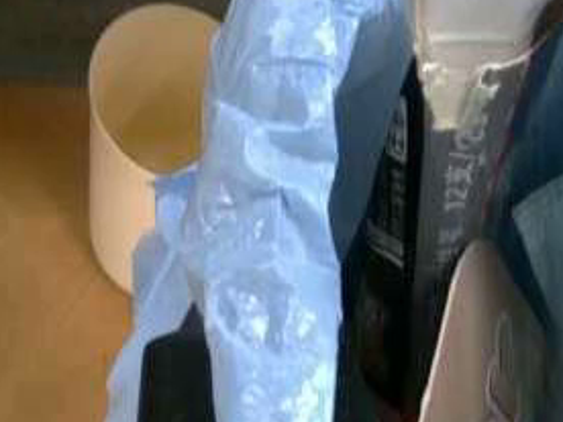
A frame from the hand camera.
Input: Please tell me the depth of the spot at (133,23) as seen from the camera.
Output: About 84.5 centimeters from the camera.
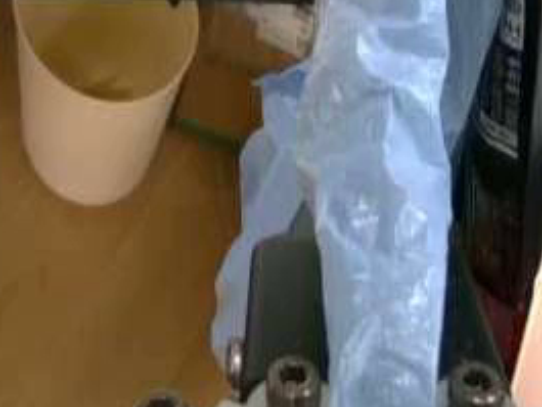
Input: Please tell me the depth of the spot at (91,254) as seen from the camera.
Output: About 94.7 centimeters from the camera.
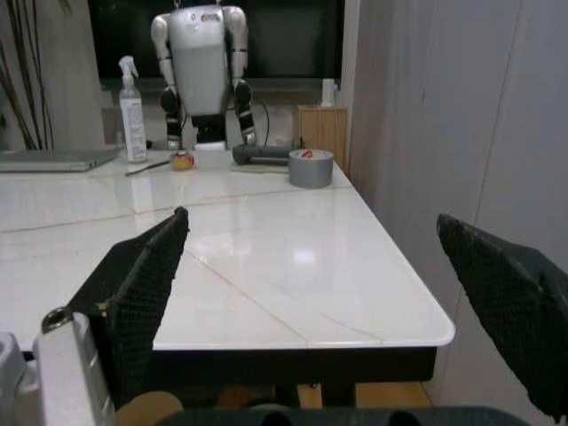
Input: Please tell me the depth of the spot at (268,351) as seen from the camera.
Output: About 26.0 centimeters from the camera.
